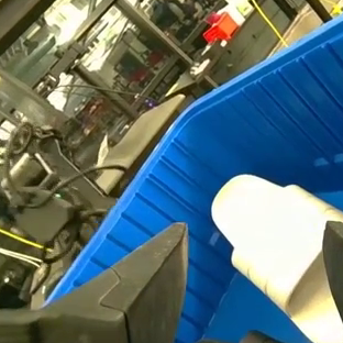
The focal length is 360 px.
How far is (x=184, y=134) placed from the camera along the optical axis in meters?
0.488

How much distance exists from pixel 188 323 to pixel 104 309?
1.365 ft

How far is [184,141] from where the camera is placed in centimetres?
48.9

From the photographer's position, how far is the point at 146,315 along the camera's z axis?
6.7 cm

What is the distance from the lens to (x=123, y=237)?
0.451m

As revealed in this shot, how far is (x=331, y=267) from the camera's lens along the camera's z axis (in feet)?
0.306

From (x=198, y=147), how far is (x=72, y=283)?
0.230m

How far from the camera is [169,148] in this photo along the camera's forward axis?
1.588 feet

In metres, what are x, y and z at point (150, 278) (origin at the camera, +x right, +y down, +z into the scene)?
(-0.004, 0.021, 0.070)

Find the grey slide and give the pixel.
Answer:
(283, 251)

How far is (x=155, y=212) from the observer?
0.469 meters

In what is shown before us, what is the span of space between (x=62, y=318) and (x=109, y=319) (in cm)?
1.5

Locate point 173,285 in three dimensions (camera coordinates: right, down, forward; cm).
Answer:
(0.1, 2.7, 8.6)

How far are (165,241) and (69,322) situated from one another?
5.0 cm

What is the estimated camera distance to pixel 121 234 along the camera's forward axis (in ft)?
1.479
